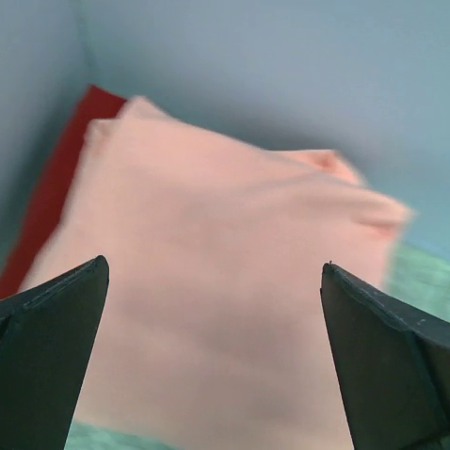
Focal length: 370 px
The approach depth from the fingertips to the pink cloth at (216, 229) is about 98 millimetres.
